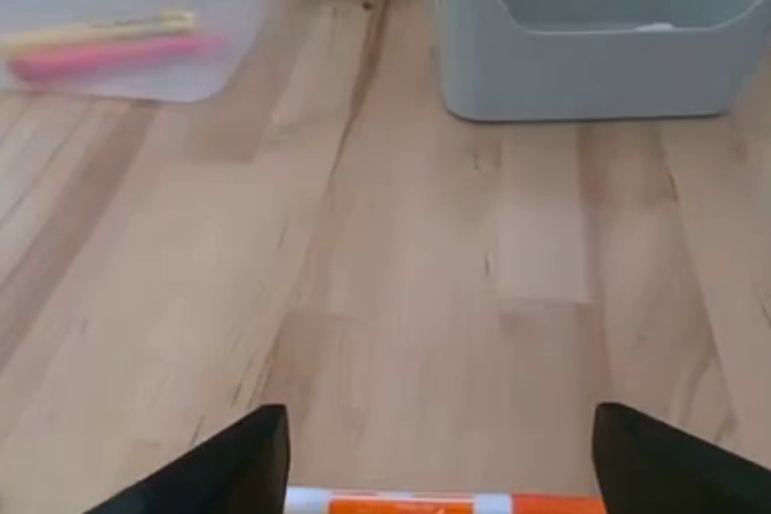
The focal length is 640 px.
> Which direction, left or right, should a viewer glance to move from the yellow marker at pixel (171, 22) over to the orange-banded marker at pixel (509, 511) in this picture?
right
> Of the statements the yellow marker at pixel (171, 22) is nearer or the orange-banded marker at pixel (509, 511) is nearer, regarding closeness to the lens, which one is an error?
the yellow marker is nearer
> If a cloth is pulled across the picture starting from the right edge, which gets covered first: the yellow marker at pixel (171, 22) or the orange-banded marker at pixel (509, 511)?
the orange-banded marker
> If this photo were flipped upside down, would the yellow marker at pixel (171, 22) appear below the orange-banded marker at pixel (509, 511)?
yes
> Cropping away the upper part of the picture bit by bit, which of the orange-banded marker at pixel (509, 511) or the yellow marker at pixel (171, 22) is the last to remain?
the orange-banded marker
